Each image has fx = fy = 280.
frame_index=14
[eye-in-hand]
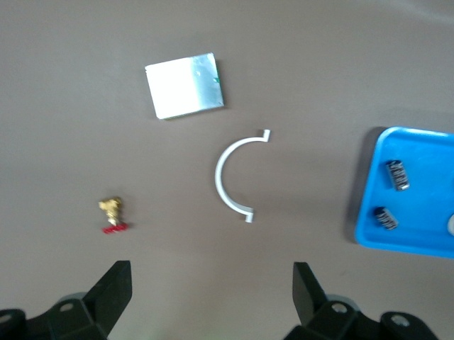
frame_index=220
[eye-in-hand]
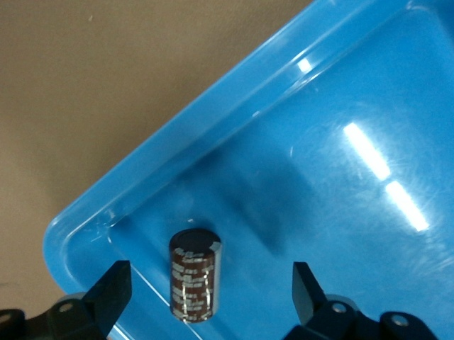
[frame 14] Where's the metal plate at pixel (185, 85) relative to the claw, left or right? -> Left
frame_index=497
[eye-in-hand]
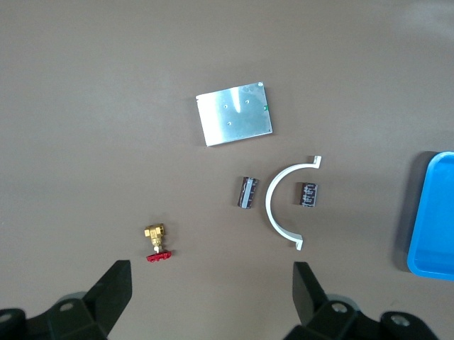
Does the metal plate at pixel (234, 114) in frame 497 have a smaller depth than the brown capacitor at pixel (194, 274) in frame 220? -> No
